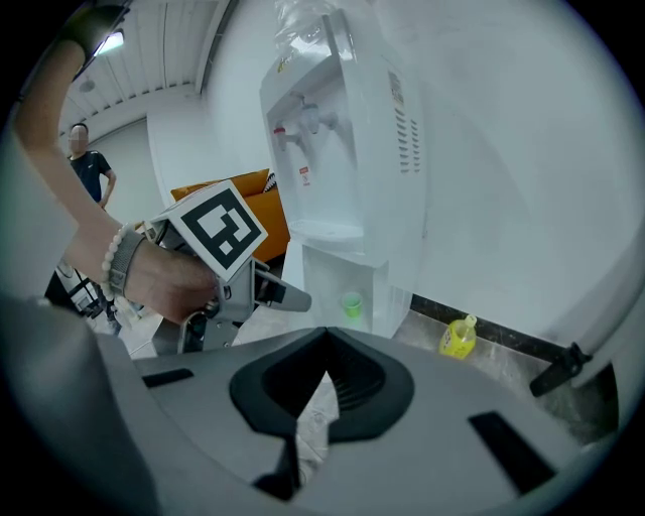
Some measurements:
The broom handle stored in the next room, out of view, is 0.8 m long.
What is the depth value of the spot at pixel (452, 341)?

About 0.334m.

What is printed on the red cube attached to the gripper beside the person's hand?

The cube is white rather than red, and it has a black and white square marker pattern on it.

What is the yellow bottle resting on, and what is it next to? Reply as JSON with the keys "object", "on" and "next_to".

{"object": "yellow bottle", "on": "floor", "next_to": "wall"}

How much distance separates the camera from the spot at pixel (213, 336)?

About 0.110m.

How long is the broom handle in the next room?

The broom handle is 0.8 m long.

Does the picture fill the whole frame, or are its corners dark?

The corners are dark, because the wide fisheye view doesn't fill the frame.

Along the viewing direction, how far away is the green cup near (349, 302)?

About 0.536m.

